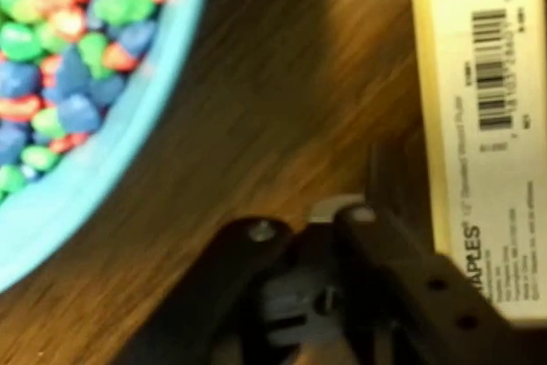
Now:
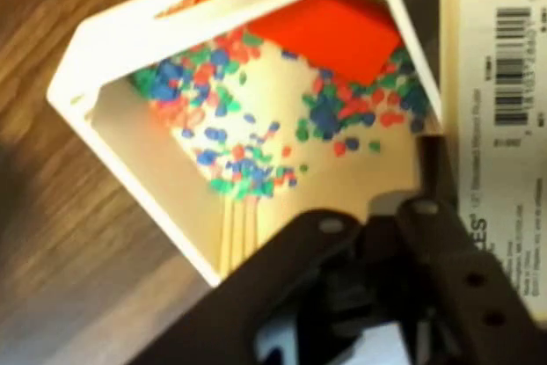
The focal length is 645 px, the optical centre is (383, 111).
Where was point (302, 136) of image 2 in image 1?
out of view
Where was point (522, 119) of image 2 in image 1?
moved
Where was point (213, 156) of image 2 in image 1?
out of view
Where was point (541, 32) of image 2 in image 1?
moved
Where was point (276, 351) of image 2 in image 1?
on the gripper
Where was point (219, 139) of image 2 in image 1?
out of view
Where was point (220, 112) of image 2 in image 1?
out of view
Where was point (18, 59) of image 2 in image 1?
out of view
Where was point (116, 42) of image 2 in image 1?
out of view
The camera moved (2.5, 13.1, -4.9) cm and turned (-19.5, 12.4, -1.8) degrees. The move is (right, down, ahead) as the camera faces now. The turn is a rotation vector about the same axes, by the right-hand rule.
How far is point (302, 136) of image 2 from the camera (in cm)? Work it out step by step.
In image 1: out of view, so can't triangulate
Depth ≈ 32.0 cm
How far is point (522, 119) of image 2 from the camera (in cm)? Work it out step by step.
In image 1: it moved, so can't triangulate
Depth ≈ 16.5 cm
